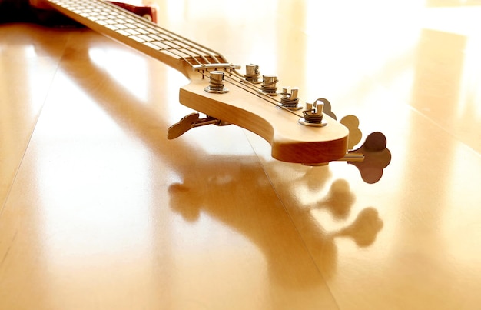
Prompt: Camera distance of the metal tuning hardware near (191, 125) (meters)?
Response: 0.675m

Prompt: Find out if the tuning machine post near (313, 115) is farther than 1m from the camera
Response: No

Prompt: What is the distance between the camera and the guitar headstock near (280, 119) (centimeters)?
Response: 60.1cm

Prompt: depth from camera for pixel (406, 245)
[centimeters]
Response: 55.3cm

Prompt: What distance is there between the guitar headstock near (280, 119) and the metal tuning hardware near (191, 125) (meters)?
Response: 0.098m

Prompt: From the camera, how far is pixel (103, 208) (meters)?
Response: 0.588m

